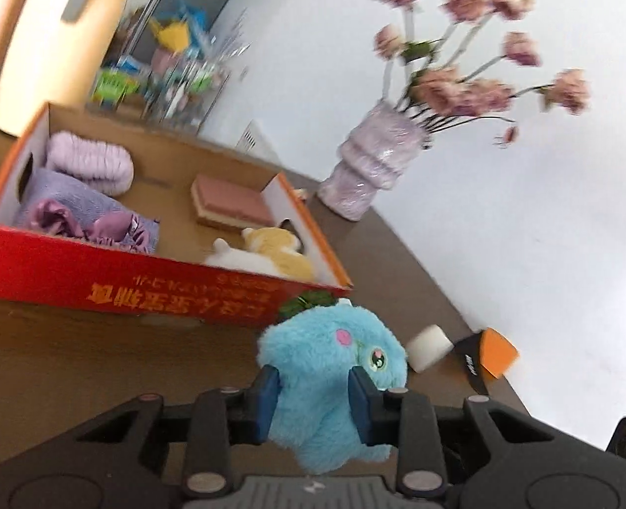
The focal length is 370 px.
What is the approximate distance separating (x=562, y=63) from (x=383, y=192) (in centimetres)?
57.7

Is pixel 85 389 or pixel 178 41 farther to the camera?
pixel 178 41

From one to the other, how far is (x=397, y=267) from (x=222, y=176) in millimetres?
391

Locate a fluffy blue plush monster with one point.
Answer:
[322,348]

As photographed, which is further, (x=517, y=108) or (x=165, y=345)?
(x=517, y=108)

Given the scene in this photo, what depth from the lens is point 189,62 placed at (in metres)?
1.855

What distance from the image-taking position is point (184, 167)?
0.438 m

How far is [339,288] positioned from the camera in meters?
0.354

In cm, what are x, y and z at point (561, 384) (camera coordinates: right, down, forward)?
(46.2, 23.2, 54.1)

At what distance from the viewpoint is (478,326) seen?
701 millimetres

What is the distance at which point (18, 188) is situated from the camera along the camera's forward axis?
9.01 inches

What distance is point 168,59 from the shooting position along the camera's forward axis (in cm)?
211.7

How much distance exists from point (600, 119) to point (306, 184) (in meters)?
0.646

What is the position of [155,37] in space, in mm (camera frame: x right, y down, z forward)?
(-1164, -1637, 2237)

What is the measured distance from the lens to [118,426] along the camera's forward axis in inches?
2.94

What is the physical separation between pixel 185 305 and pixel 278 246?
129mm

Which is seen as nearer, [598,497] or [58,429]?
[598,497]

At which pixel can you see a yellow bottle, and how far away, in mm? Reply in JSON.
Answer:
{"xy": [56, 41], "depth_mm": 288}

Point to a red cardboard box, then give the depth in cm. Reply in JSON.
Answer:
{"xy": [71, 269], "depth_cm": 21.3}

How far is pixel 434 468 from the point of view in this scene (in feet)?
0.191

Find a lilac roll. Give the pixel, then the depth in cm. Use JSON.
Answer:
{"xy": [90, 159], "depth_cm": 32.5}

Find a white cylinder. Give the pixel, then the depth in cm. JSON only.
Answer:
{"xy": [427, 348], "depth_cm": 42.5}

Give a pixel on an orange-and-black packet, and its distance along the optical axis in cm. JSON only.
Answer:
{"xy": [492, 353], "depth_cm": 57.4}
